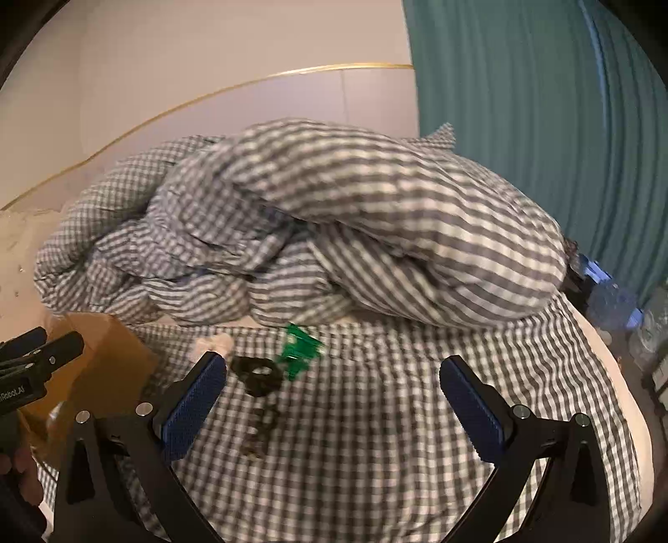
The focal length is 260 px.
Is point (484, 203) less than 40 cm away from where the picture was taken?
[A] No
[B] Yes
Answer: B
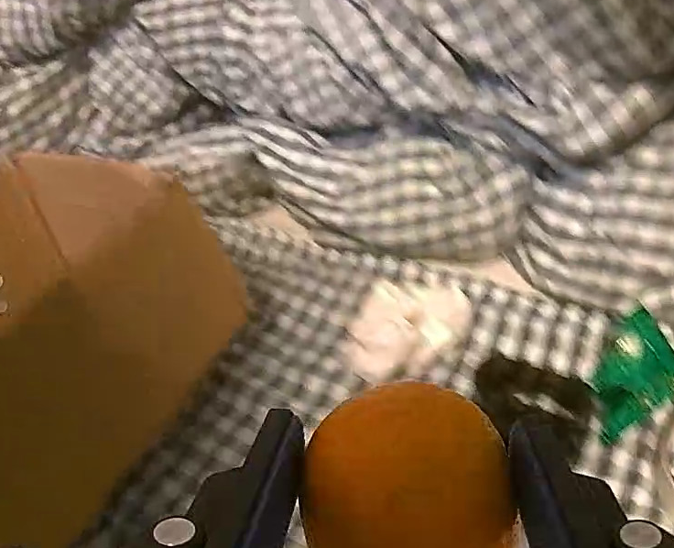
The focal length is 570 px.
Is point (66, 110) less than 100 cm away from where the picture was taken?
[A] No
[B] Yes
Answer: B
